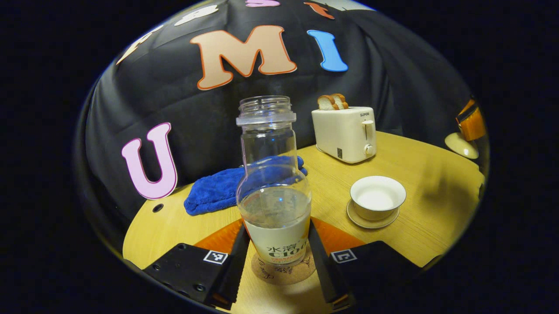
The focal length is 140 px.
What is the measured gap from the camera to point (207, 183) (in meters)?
0.339

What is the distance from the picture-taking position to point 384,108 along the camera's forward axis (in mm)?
513

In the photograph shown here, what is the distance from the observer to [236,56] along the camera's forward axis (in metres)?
0.317

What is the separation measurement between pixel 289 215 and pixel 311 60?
0.601 m

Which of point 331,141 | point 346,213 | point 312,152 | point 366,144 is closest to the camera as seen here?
point 346,213

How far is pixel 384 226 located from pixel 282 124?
199 millimetres

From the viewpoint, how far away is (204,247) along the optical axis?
6.9 centimetres

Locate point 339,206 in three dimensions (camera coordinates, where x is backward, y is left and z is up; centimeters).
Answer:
(-21.3, -10.2, -9.2)

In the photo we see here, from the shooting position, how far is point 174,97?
0.319 meters

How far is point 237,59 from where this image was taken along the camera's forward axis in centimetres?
32.3

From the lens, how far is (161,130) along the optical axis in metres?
0.336

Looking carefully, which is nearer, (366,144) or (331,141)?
(366,144)

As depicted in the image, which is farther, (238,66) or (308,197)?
(238,66)

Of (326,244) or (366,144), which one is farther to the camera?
(366,144)

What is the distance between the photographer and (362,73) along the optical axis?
445 mm

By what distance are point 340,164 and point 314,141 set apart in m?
0.223

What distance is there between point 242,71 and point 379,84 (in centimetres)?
59.3

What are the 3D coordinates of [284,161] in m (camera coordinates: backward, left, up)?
(-0.087, -0.003, -0.001)

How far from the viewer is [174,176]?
372 mm

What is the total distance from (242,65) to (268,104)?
0.418 metres

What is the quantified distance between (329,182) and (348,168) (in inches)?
3.35

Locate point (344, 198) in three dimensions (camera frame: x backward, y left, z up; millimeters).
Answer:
(-229, -120, -83)

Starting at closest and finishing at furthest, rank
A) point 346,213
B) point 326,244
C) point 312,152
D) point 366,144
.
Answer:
point 326,244, point 346,213, point 366,144, point 312,152
